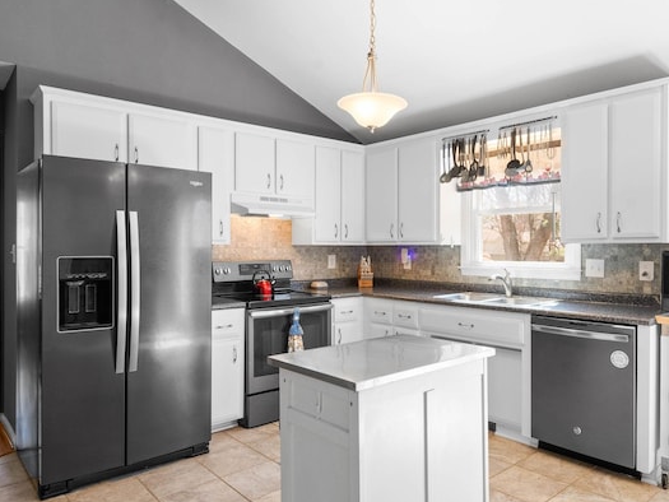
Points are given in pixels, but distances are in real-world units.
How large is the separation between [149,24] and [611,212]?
11.5 feet

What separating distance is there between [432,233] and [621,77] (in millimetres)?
1763

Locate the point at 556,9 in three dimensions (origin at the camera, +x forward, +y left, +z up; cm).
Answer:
(292, -130, 141)

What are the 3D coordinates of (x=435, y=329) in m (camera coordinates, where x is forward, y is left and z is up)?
(3.80, -0.75, -0.58)

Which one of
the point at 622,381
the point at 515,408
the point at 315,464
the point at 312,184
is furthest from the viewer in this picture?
the point at 312,184

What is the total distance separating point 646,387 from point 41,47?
423 cm

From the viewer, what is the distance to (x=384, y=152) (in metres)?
4.67

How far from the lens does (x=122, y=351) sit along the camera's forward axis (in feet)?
9.65

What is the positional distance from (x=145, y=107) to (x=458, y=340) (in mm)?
2710

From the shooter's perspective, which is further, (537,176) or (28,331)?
(537,176)

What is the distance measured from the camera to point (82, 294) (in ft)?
9.52

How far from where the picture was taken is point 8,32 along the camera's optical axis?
11.0 ft

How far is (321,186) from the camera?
4556 millimetres

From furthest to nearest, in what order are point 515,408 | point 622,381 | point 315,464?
1. point 515,408
2. point 622,381
3. point 315,464

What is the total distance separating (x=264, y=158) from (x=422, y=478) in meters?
2.93

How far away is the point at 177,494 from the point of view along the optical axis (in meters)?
2.82

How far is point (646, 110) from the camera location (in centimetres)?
297

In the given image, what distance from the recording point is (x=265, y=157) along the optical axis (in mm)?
4193

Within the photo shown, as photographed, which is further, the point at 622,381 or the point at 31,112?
the point at 31,112

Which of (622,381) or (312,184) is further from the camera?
(312,184)

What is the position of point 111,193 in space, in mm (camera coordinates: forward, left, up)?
(2932, 1236, 323)

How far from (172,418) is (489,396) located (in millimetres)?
2057

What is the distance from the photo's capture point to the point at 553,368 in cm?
306
